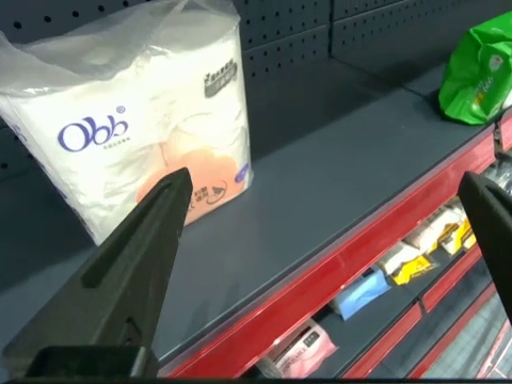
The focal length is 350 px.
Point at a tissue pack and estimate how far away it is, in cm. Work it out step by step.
Position in the image: (121, 117)
Endpoints: (22, 142), (245, 100)
Span in pixels = sqrt((245 - 22)^2 + (142 - 100)^2) = 227 px
Actual span: about 15.8 cm
Depth = focal length * actual span / span in pixels = 350 * 15.8 / 227 = 24.4 cm
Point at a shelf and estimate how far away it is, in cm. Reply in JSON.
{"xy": [323, 182], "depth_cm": 36.8}
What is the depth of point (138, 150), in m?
0.253
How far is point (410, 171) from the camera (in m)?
0.377
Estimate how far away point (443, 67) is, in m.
0.561
